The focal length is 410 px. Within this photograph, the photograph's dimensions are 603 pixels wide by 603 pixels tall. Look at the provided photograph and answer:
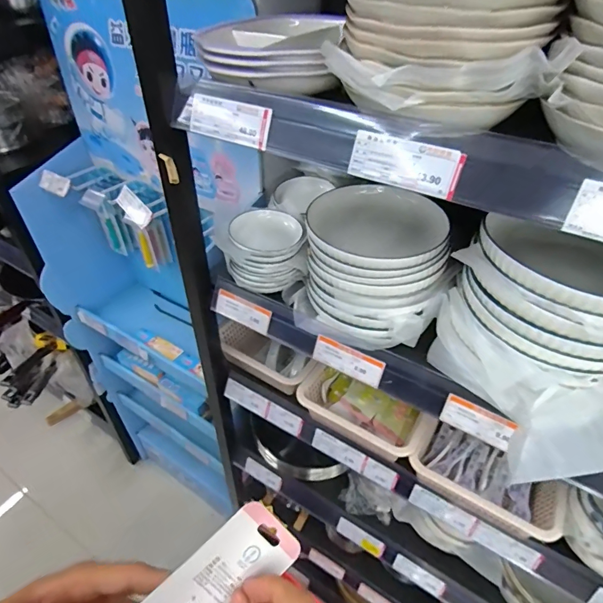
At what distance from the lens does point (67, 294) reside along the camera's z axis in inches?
43.94

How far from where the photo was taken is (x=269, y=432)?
1015mm

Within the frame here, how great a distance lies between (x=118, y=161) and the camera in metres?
0.956

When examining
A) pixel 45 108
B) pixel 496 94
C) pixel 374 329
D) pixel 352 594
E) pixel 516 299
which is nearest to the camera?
pixel 496 94

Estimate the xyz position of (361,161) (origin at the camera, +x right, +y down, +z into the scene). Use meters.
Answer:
(0.053, -0.126, 0.366)

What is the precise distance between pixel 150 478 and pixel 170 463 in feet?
0.457

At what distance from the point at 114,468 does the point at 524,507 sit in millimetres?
1642

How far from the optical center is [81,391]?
1.411m

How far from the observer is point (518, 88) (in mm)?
319

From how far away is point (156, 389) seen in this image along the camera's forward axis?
115.4 cm

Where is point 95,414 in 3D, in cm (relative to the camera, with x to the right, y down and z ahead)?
(-89.1, 48.3, 175.8)

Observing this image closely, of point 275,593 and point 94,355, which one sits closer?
point 275,593

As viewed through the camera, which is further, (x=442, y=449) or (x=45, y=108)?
(x=45, y=108)

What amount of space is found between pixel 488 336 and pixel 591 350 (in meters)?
0.089

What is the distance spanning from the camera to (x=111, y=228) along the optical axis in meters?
1.023

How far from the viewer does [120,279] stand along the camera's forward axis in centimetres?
115.0

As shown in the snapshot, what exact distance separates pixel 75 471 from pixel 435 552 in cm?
164.7

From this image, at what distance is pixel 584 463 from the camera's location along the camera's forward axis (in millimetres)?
368

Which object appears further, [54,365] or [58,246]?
[54,365]

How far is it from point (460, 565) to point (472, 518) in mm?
250

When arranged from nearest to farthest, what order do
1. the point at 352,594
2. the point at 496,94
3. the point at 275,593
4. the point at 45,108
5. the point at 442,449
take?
the point at 275,593, the point at 496,94, the point at 442,449, the point at 45,108, the point at 352,594

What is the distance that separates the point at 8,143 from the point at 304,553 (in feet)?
4.171

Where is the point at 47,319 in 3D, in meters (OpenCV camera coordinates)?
(-0.858, 0.060, 1.365)
